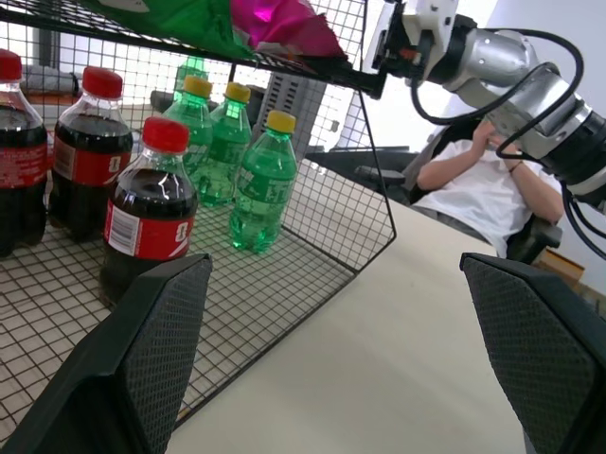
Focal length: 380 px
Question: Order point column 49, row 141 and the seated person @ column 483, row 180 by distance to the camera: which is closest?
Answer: point column 49, row 141

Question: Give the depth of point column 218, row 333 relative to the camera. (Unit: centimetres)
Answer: 31.2 centimetres

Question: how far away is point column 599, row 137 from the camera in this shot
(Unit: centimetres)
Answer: 32.4 centimetres

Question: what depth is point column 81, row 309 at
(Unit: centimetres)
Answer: 28.4 centimetres

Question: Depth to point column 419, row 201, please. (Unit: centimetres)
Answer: 111.7 centimetres

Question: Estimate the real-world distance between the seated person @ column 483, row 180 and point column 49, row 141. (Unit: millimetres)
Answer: 1092 millimetres

